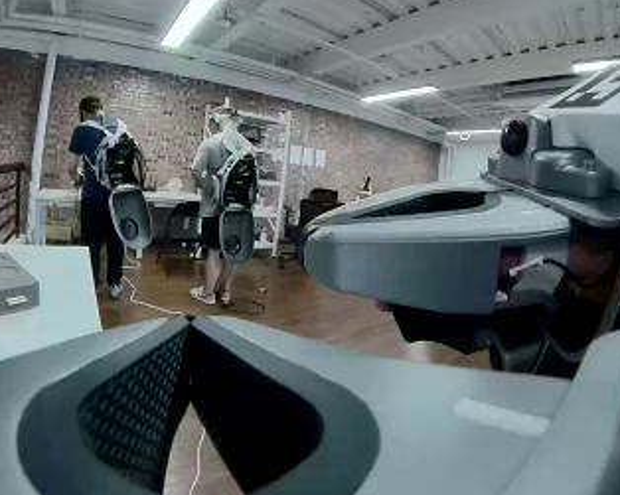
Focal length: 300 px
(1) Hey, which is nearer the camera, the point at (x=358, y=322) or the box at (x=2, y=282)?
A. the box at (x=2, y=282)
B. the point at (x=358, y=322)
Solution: A. the box at (x=2, y=282)
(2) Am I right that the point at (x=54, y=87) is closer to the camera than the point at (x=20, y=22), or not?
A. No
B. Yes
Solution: A. No
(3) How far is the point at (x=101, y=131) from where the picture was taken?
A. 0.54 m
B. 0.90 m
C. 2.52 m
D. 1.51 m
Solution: D. 1.51 m
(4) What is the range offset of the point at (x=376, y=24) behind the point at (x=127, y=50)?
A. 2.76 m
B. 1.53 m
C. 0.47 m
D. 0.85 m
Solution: C. 0.47 m
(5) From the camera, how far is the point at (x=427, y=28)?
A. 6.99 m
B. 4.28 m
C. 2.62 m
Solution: C. 2.62 m
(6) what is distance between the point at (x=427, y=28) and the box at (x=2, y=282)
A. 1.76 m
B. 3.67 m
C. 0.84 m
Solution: B. 3.67 m
